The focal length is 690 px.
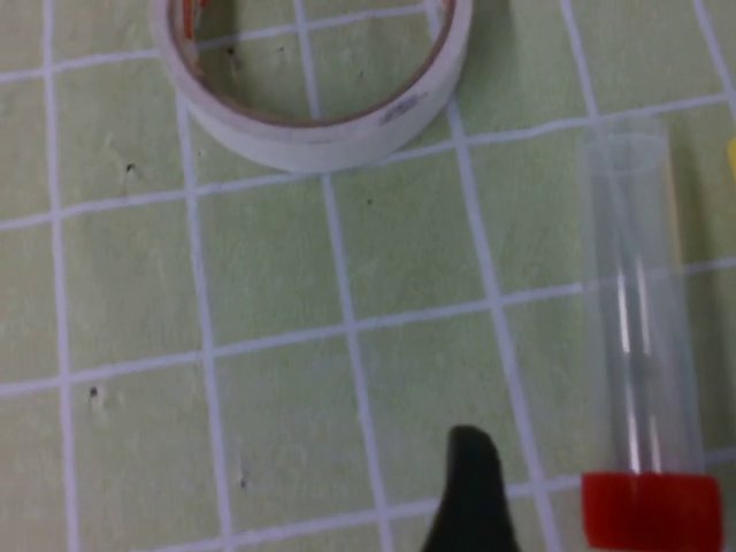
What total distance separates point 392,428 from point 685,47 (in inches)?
5.61

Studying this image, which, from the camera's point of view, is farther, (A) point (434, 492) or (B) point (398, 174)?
(B) point (398, 174)

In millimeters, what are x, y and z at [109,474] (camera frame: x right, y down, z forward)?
(-66, 50, 185)

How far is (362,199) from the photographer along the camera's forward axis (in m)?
0.202

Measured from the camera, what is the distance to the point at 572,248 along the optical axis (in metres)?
0.195

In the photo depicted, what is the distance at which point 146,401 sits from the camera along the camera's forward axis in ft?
0.622

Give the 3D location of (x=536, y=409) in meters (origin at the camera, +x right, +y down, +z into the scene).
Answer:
(0.046, 0.033, 0.182)

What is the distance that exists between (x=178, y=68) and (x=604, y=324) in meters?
0.137

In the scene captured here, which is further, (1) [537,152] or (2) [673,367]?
(1) [537,152]

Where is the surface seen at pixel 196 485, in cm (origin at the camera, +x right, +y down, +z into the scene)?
(-4.3, 5.3, 18.3)

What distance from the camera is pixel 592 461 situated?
0.581 ft

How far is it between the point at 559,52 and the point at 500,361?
0.317ft

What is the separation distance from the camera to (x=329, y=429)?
0.185 meters

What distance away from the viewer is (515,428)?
0.181 metres

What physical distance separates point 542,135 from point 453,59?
0.115 ft

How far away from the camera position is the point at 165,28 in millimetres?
197

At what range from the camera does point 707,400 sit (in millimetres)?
182

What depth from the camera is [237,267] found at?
19.8 centimetres

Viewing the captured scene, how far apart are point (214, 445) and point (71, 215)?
80mm

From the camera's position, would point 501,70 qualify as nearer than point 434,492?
No

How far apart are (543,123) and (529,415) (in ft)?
0.280
